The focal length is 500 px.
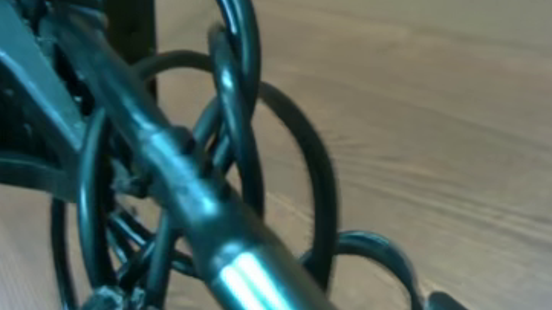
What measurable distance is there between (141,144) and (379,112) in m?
0.615

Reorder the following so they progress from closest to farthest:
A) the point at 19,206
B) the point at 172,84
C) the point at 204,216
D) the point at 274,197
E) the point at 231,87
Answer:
1. the point at 204,216
2. the point at 231,87
3. the point at 274,197
4. the point at 19,206
5. the point at 172,84

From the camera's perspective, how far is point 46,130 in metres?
0.109

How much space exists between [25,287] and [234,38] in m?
0.673

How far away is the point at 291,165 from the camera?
2.159 feet

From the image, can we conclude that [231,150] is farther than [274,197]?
No

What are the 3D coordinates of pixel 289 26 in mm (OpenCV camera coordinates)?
(27, -247, 943)

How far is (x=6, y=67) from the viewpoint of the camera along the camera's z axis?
0.109 metres

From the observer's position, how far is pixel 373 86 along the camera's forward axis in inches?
28.36

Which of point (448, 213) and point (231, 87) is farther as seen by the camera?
point (448, 213)

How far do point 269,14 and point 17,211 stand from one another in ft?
1.932

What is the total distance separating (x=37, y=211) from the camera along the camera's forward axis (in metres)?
0.776

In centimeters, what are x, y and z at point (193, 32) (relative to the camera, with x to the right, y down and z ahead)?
(-17.7, -26.3, 105.9)

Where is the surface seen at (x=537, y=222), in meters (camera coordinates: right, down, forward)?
(0.255, 0.066, 0.480)

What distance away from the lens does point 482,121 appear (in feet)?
1.966

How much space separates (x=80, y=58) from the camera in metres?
0.109

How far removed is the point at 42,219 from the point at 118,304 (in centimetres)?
75.3

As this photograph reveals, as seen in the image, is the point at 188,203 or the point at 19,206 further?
the point at 19,206

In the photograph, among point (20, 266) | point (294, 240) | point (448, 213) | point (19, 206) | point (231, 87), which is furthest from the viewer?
point (19, 206)

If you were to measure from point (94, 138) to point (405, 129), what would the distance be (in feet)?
1.878

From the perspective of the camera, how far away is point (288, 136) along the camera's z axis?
70.2 centimetres

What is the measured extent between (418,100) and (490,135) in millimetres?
116

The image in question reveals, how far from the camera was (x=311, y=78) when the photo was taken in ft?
2.586
